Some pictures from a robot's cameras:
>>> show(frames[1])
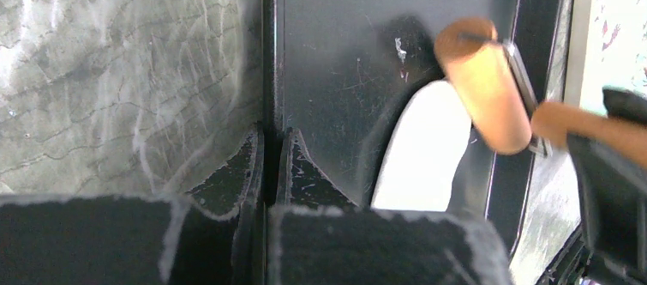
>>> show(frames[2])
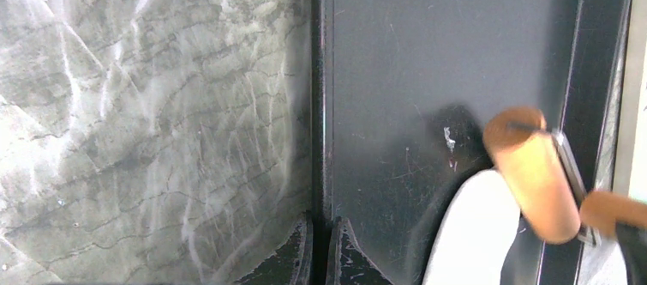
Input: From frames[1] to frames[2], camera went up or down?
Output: Up
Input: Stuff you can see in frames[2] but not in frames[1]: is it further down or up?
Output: Up
